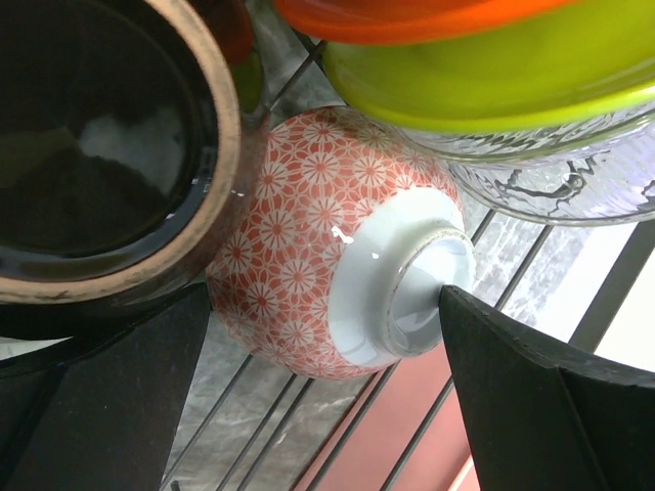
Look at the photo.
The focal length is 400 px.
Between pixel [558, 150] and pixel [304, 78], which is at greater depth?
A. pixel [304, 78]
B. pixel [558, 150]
A
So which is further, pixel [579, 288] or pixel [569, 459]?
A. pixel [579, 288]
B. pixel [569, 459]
A
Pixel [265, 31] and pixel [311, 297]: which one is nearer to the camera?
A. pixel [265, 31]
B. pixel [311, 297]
B
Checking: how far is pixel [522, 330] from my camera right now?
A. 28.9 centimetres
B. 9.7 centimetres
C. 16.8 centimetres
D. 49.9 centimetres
B
